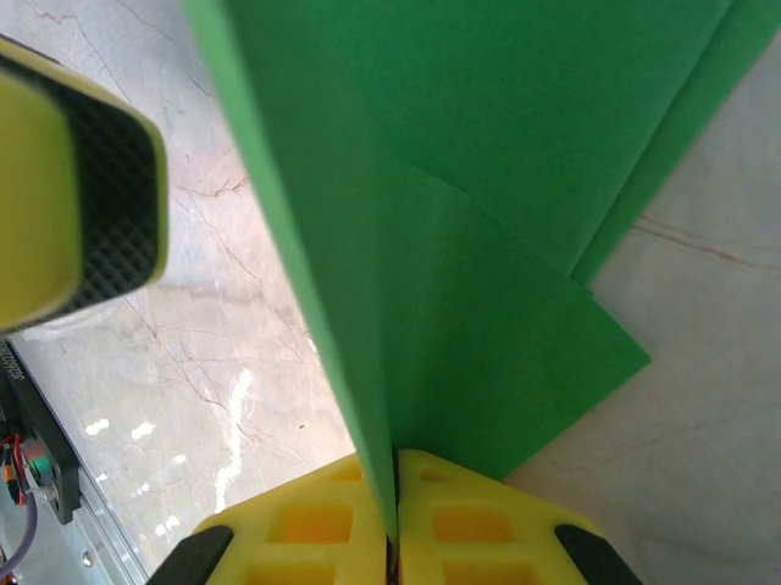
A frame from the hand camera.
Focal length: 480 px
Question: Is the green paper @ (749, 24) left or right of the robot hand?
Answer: Right.

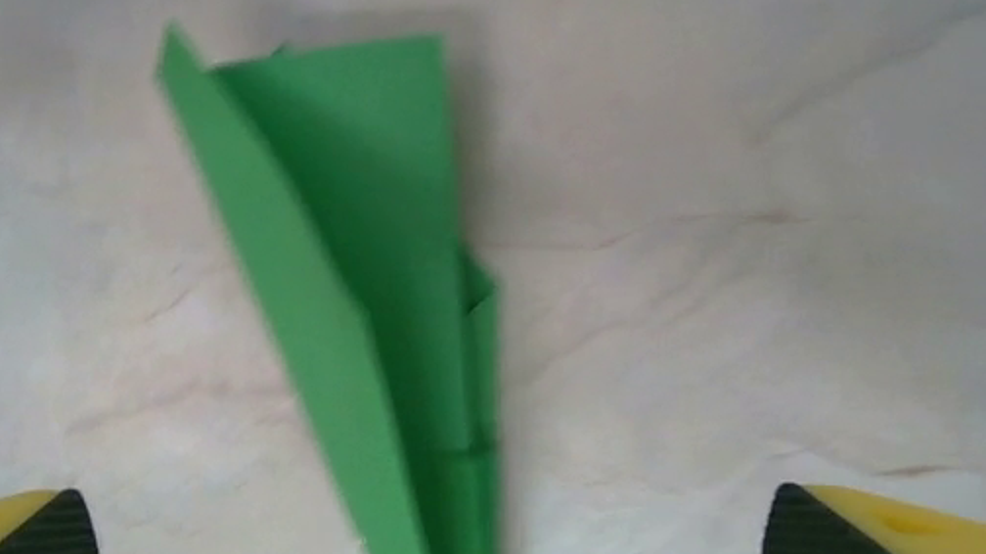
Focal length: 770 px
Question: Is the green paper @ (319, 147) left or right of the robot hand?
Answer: Left.

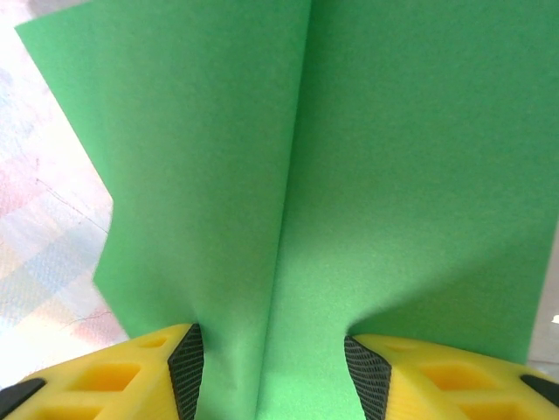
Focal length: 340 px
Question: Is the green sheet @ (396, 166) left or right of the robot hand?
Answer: Right.

